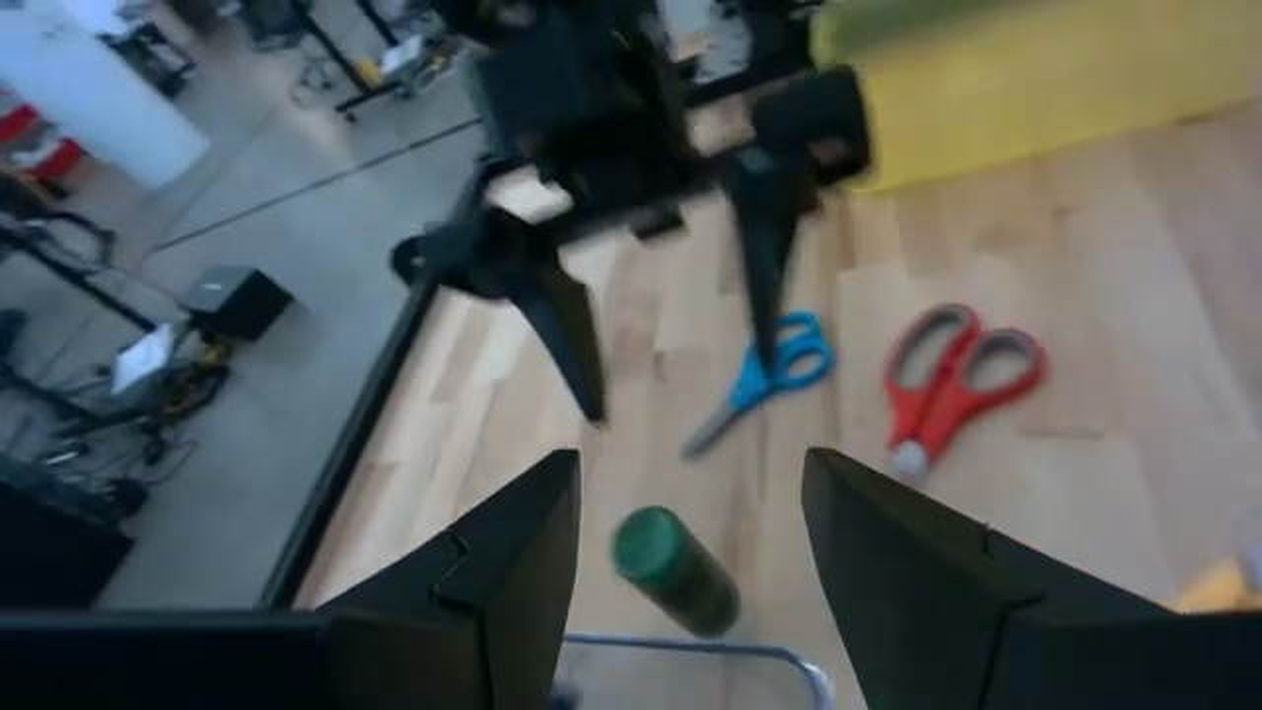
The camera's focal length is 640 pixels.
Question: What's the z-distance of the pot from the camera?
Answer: About 25.5cm

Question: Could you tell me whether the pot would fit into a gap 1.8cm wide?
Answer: Nope

